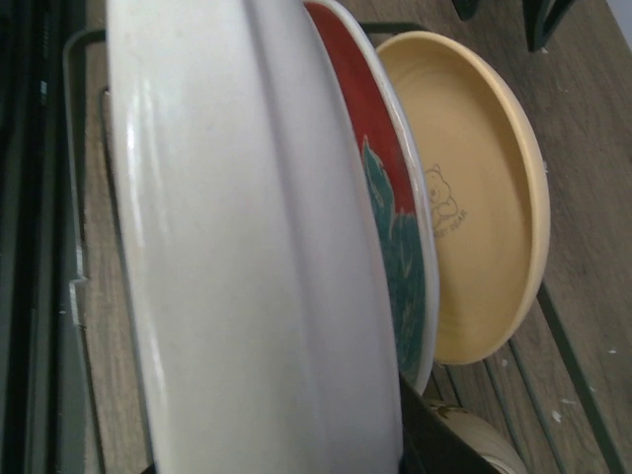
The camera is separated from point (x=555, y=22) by 0.33m.
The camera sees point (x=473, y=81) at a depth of 0.18m.
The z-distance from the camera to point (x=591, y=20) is 0.55m.
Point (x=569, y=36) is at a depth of 0.53m.
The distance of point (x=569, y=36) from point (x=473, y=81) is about 0.49m.
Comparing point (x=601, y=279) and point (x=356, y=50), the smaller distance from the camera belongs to point (x=356, y=50).
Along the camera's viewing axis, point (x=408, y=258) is 0.12m out.
